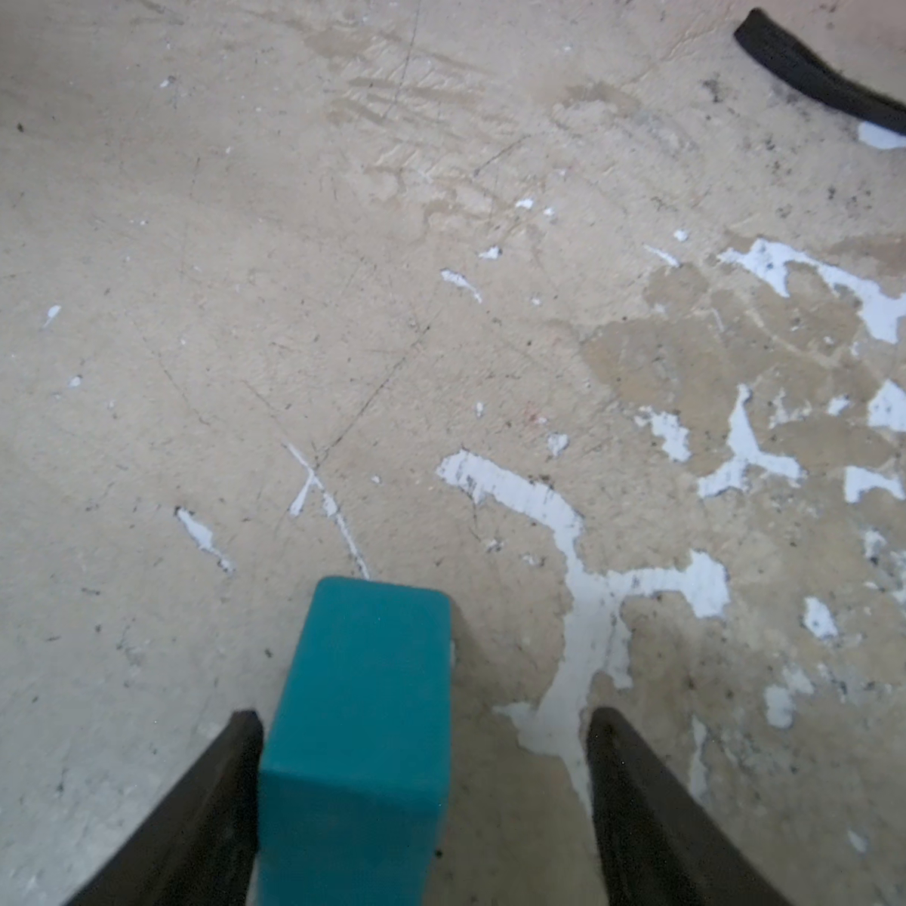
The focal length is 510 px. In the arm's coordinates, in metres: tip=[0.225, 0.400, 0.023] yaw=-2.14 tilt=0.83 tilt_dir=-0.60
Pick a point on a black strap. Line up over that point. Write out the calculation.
Black strap: pixel (876, 110)
Going straight down, the gripper lands at: (415, 731)
Error right in the picture ≈ 0.147 m
Error up in the picture ≈ 0.165 m
Picture right, in the arm's axes = (cos(yaw), sin(yaw)) = (cos(-2.14), sin(-2.14)) = (-0.539, -0.842)
Picture up, in the arm's axes = (-sin(yaw), cos(yaw)) = (0.842, -0.539)
Move = error right · picture right + error up · picture up = 0.147 · (-0.539, -0.842) + 0.165 · (0.842, -0.539) = (0.060, -0.213) m
New position = tip + move = (0.225, 0.400) + (0.060, -0.213) = (0.285, 0.187) m
Length of the move = √(0.060² + (-0.213)²) = 0.221 m
Lined up before the move (within 0.02 m)? 0.221 ≥ 0.02, so no
